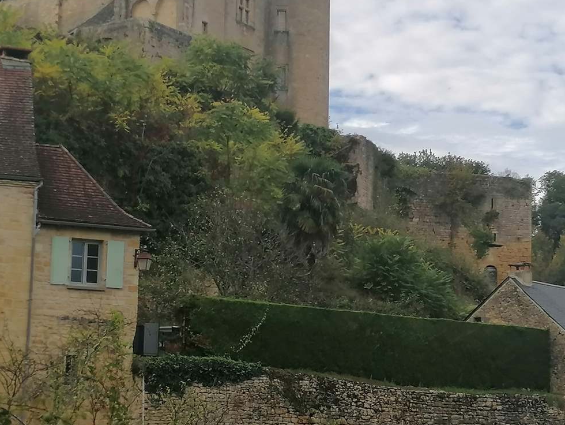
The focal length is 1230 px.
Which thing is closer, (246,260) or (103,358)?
(103,358)

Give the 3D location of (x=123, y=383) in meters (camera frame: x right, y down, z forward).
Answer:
(-1.81, 1.94, 14.08)

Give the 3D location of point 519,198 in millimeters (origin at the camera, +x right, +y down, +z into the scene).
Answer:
(9864, -588, 51299)

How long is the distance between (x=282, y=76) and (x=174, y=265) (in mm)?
23057

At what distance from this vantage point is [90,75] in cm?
3230

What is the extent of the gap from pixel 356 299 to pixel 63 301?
12.6 metres

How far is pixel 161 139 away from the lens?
33228 mm

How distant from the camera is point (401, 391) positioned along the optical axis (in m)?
26.1

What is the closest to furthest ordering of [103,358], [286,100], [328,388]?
[103,358], [328,388], [286,100]

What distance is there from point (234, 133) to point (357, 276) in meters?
5.73

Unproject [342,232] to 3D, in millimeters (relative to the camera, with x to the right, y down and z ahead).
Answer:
(1893, 625, 38761)

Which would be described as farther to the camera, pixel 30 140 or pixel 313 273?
pixel 313 273

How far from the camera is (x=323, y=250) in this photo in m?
33.4

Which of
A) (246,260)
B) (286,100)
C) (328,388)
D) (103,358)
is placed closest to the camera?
(103,358)

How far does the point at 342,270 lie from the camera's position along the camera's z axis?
34.4 metres

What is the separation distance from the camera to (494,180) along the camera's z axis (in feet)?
168

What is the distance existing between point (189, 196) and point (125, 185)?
1726mm

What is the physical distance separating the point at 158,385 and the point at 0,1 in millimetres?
30409

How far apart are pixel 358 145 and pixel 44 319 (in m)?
25.8

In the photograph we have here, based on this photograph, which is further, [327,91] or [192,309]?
[327,91]

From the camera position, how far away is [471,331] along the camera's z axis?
28205mm

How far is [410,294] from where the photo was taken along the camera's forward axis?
33965 mm

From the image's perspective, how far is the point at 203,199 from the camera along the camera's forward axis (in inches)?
1242
